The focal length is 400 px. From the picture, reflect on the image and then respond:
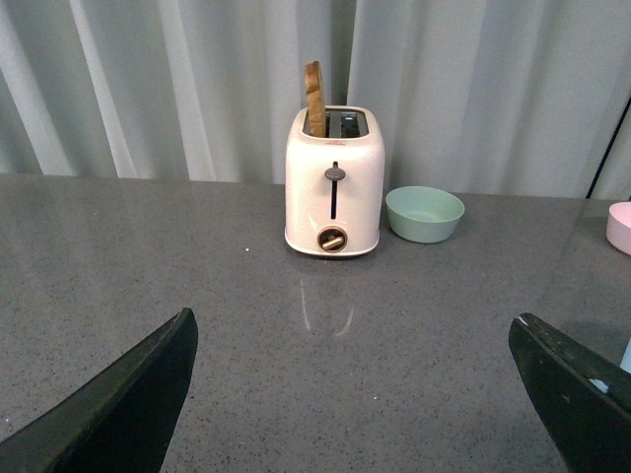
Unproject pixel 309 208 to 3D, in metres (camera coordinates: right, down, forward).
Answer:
(-0.008, -0.043, 0.502)

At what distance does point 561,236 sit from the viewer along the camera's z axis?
2.055 ft

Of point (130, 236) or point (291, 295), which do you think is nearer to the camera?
point (291, 295)

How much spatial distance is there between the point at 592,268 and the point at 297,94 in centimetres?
51.9

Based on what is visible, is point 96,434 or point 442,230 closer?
point 96,434

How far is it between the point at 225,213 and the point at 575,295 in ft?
1.734

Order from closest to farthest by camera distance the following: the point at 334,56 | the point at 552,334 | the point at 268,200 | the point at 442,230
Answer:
the point at 552,334, the point at 442,230, the point at 334,56, the point at 268,200

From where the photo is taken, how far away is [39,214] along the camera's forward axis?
25.96 inches

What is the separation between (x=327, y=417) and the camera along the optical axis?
345mm

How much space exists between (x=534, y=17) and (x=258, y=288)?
1.889ft

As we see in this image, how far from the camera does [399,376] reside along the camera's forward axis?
0.384 meters

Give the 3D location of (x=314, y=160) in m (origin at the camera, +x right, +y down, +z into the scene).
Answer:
(-0.001, -0.098, 0.470)

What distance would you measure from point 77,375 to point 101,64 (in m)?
0.520

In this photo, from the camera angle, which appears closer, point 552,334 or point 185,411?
point 552,334

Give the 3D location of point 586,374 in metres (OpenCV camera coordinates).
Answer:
(0.052, 0.026, 0.075)

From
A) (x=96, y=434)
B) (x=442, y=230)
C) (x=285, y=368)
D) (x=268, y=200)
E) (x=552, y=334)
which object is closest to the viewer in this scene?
(x=96, y=434)

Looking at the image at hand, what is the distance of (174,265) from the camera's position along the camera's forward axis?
538 mm

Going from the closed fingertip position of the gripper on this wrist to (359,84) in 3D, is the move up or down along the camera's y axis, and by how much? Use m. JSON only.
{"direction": "up", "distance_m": 0.280}

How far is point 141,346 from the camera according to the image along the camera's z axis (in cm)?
8.2

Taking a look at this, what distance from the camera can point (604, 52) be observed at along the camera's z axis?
60.6cm

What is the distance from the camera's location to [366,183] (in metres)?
0.482

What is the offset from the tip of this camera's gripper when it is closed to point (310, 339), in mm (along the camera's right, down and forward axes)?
(-14, 83, 322)

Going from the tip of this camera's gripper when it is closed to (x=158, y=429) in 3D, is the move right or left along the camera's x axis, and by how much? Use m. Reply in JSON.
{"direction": "left", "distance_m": 0.042}

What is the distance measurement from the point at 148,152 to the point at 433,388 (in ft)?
2.168

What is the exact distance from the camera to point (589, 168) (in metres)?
0.717

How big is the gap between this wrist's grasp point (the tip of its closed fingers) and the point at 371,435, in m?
0.272

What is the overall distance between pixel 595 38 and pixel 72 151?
935 millimetres
